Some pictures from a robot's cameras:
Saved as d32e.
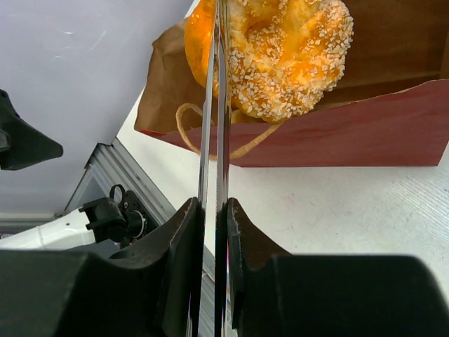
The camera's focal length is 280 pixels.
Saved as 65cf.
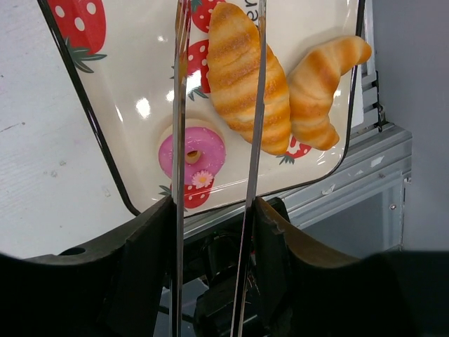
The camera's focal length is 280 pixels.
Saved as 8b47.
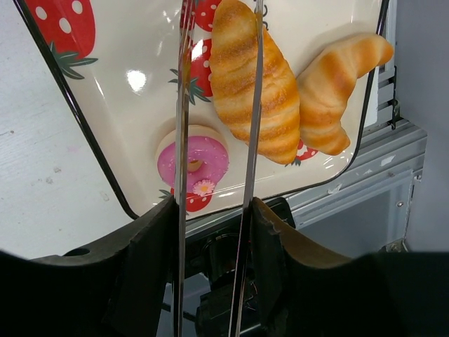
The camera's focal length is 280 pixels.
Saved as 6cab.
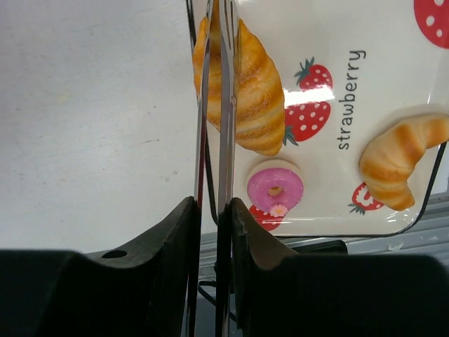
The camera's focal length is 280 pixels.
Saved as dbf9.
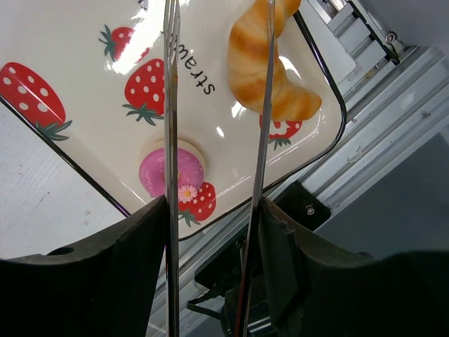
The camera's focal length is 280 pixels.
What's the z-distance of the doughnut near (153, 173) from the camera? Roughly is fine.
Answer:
About 28 centimeters.
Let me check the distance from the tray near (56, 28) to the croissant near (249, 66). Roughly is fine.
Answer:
About 18 centimeters.
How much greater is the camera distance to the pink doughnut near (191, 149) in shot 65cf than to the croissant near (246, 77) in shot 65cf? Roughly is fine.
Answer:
About 4 centimeters.
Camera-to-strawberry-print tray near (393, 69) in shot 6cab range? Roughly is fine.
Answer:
About 28 centimeters.
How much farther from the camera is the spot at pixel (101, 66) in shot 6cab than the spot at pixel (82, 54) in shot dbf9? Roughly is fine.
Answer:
5 centimeters.
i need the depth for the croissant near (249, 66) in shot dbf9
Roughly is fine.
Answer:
About 23 centimeters.
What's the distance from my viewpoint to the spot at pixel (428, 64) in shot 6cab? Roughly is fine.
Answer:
About 27 centimeters.
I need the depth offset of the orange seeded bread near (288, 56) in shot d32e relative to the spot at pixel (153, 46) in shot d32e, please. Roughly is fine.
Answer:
About -13 centimeters.
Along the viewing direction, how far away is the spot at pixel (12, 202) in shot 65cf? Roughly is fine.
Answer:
About 28 centimeters.
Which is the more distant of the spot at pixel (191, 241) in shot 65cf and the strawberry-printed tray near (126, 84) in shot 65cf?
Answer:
The spot at pixel (191, 241) in shot 65cf.
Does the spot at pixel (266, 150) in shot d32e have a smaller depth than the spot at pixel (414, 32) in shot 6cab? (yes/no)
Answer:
No.
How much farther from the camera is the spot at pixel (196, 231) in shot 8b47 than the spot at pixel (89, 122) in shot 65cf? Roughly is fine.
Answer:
12 centimeters.
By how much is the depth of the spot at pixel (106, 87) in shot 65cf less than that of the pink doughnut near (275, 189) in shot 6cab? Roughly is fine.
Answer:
8 centimeters.
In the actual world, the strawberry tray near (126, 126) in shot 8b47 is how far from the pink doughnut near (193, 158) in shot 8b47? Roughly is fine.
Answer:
About 7 centimeters.
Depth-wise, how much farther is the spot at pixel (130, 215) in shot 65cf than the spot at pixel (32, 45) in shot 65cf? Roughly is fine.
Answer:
About 10 centimeters.
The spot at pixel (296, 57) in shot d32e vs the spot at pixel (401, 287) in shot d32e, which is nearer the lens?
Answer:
The spot at pixel (401, 287) in shot d32e.
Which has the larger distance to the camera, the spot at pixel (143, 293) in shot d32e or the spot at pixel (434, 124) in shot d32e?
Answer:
The spot at pixel (434, 124) in shot d32e.
